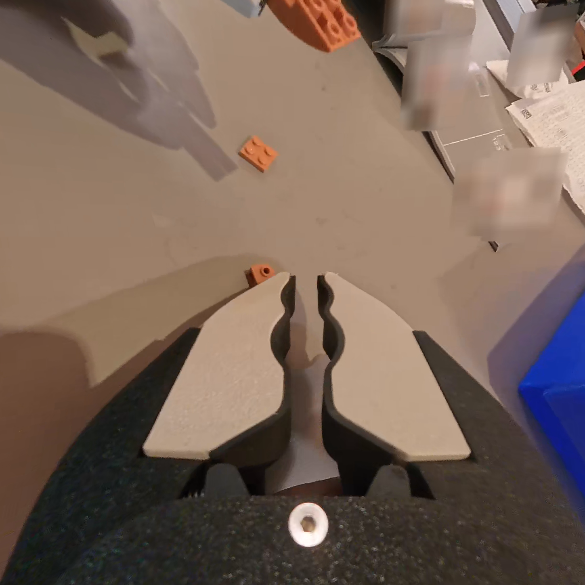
distance from camera to pixel <107, 91>	158 mm
pixel <326, 155> distance from viewpoint	206 mm
front-most of pixel <10, 47>, pixel <258, 447>	pixel <258, 447>
depth reading for pixel <298, 97>	212 mm
direct distance pixel <258, 447>–pixel <298, 97>	214 mm
line length pixel <326, 155> to pixel <4, 223>	162 mm
pixel <4, 223> distance from viewpoint	124 mm
sensor-to-pixel <349, 424> distance	68 mm
